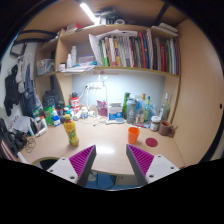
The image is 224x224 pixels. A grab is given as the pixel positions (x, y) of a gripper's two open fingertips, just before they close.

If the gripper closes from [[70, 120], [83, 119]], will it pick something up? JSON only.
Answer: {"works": false, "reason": "finger_hits_object"}

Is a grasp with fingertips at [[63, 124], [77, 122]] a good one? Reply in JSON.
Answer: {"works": false, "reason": "misses"}

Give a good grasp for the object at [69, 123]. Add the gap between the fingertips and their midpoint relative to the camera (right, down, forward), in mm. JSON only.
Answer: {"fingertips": [[61, 121], [74, 120]], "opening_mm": 77, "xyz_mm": [-237, 51, 422]}

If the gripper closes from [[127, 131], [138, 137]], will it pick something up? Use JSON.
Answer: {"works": true}

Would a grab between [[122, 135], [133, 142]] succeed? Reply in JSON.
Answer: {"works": false, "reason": "misses"}

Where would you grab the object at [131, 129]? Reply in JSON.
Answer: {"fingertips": [[126, 132], [140, 135]]}

